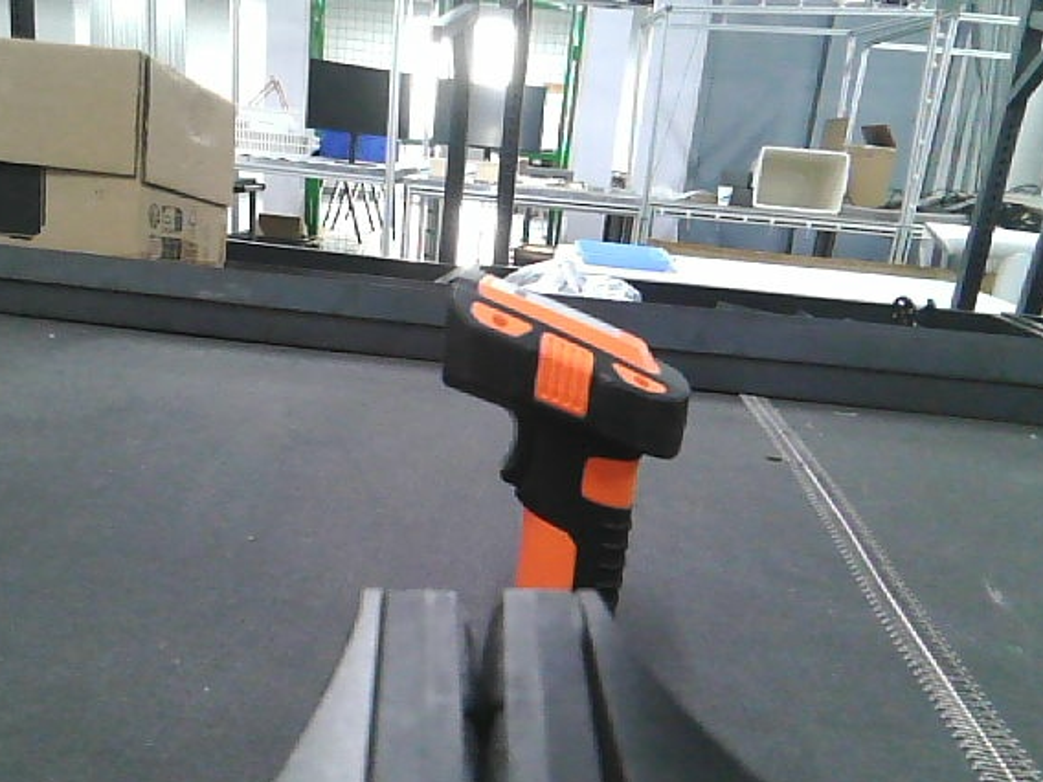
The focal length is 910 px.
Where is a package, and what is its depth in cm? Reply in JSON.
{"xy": [41, 145], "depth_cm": 100.5}
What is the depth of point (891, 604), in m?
0.528
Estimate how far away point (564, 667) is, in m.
0.099
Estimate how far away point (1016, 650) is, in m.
0.487
